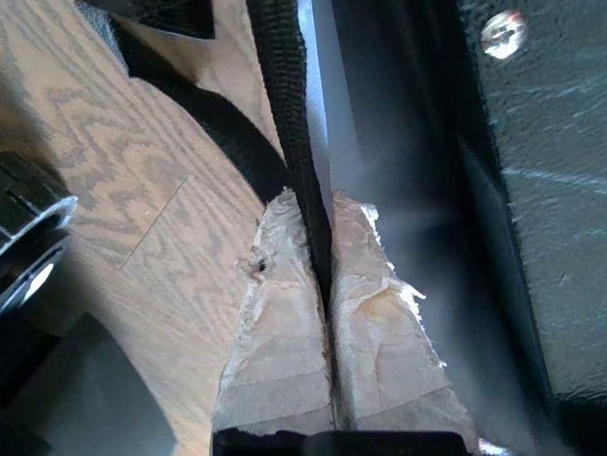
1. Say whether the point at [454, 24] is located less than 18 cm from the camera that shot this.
no
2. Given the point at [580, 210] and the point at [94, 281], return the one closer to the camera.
point at [580, 210]
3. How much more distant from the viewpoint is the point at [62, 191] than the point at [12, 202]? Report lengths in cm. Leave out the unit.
4.4
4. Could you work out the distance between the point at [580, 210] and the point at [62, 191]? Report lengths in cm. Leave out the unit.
33.0
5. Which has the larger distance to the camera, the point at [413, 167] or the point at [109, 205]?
point at [109, 205]
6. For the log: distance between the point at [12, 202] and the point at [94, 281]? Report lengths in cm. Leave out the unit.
14.7
